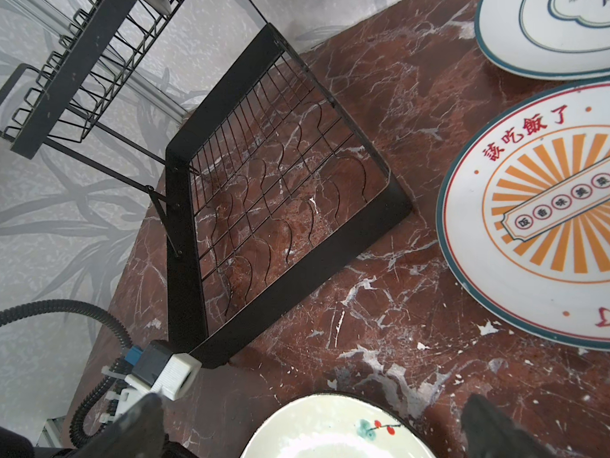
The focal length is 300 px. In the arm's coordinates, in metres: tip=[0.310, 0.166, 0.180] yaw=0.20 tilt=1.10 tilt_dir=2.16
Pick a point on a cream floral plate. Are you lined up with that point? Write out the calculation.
Cream floral plate: at (331, 447)
Where the gripper would land if it went straight down: (456, 412)
Error right in the image ≈ -0.099 m
Error up in the image ≈ -0.025 m
Image right, in the arm's axes = (cos(yaw), sin(yaw)) = (cos(0.20), sin(0.20)) = (0.980, 0.199)
Image up, in the arm's axes = (-sin(yaw), cos(yaw)) = (-0.199, 0.980)
Move = error right · image right + error up · image up = -0.099 · (0.980, 0.199) + (-0.025) · (-0.199, 0.980) = (-0.092, -0.044) m
New position = tip + move = (0.310, 0.166) + (-0.092, -0.044) = (0.218, 0.122) m
Length of the move = √((-0.092)² + (-0.044)²) = 0.102 m
Lined up (within 0.02 m)? 0.102 ≥ 0.02, so no
